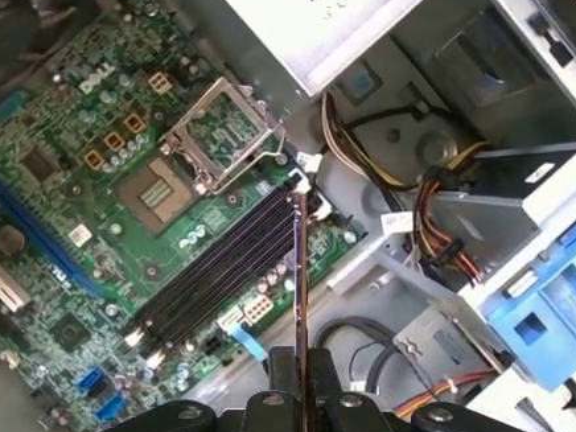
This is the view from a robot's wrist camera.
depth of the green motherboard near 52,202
Roughly 13.7 inches

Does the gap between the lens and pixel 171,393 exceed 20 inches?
Nope

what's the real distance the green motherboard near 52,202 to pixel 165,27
Roughly 5.6 inches

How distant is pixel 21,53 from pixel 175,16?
Roughly 4.5 inches

